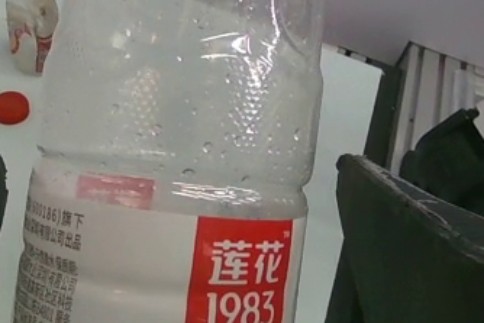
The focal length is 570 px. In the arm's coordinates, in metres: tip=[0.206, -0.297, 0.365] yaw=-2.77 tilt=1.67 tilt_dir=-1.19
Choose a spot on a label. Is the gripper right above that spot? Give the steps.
Label: at (152, 316)
Spot straight below the gripper: (169, 171)
Gap right in the picture ~ -0.004 m
Gap up in the picture ~ -0.047 m
Picture right, in the arm's axes = (cos(yaw), sin(yaw)) = (cos(-2.77), sin(-2.77)) = (-0.932, -0.363)
Picture up, in the arm's axes = (-sin(yaw), cos(yaw)) = (0.363, -0.932)
Move = gap right * picture right + gap up * picture up = -0.004 * (-0.932, -0.363) + (-0.047) * (0.363, -0.932) = (-0.013, 0.045) m
New position = tip + move = (0.206, -0.297) + (-0.013, 0.045) = (0.193, -0.252) m
Length of the move = sqrt((-0.013)**2 + 0.045**2) = 0.047 m
Lined up (within 0.02 m)? 0.047 >= 0.02, so no
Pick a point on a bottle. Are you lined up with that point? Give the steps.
Bottle: at (165, 222)
Spot straight below the gripper: (169, 171)
Gap right in the picture ~ -0.004 m
Gap up in the picture ~ -0.034 m
Picture right, in the arm's axes = (cos(yaw), sin(yaw)) = (cos(-2.77), sin(-2.77)) = (-0.932, -0.363)
Picture up, in the arm's axes = (-sin(yaw), cos(yaw)) = (0.363, -0.932)
Move = gap right * picture right + gap up * picture up = -0.004 * (-0.932, -0.363) + (-0.034) * (0.363, -0.932) = (-0.009, 0.033) m
New position = tip + move = (0.206, -0.297) + (-0.009, 0.033) = (0.197, -0.264) m
Length of the move = sqrt((-0.009)**2 + 0.033**2) = 0.034 m
Lined up (within 0.02 m)? 0.034 >= 0.02, so no
